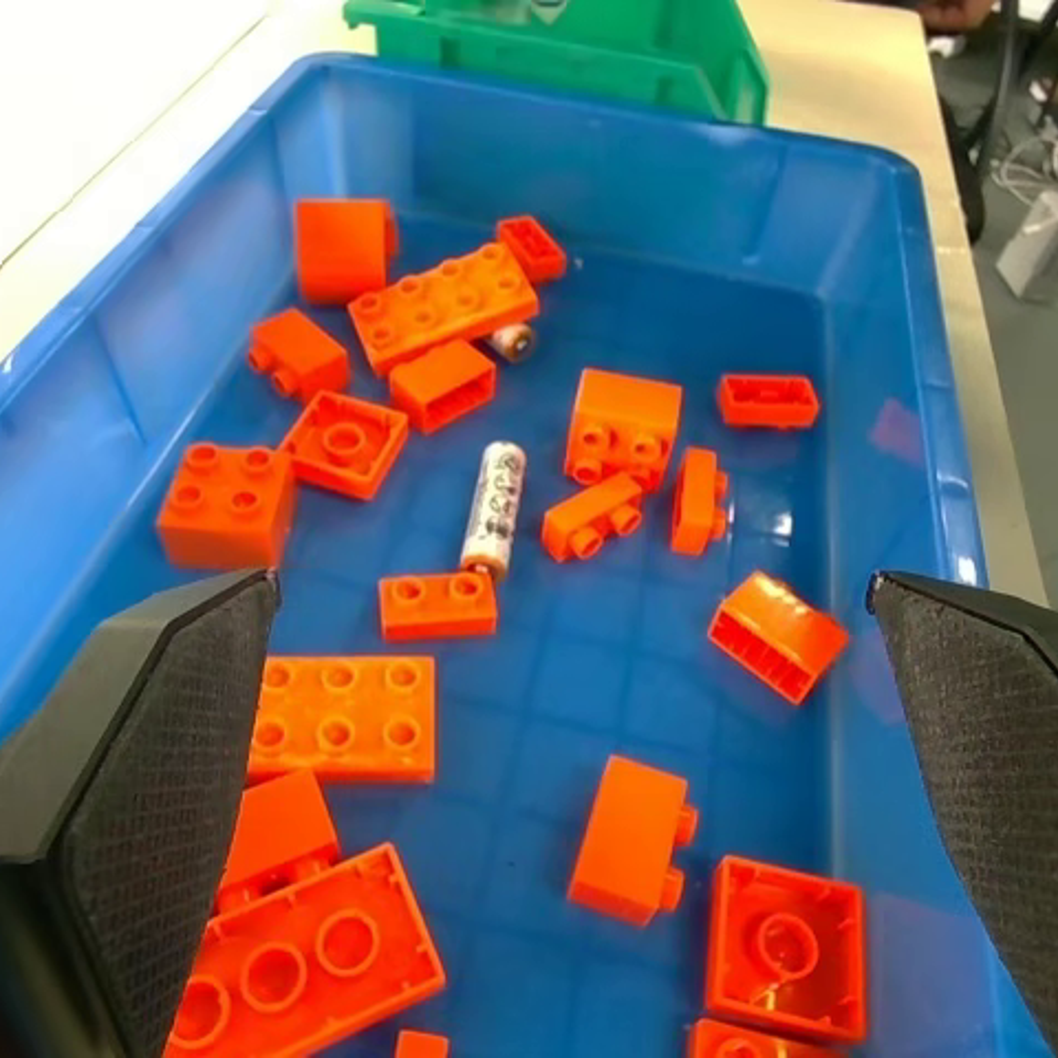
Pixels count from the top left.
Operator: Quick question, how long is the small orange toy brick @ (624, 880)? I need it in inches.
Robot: 1.2
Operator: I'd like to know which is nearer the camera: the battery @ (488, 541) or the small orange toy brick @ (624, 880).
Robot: small orange toy brick
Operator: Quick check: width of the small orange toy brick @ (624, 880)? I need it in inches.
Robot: 0.7
